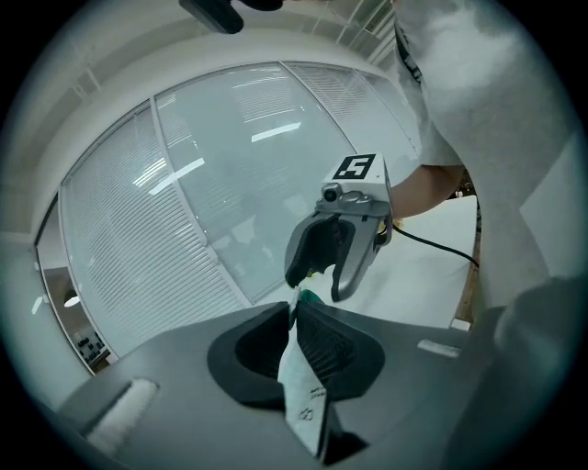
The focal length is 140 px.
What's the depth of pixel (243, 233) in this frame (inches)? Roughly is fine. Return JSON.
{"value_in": 25}
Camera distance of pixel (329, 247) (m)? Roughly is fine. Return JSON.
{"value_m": 0.18}
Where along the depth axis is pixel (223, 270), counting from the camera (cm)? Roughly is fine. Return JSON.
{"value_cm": 60}
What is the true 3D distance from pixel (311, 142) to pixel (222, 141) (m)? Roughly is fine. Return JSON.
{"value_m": 0.53}
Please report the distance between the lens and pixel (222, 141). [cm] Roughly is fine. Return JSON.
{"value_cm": 62}
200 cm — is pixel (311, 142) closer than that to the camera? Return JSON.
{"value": true}
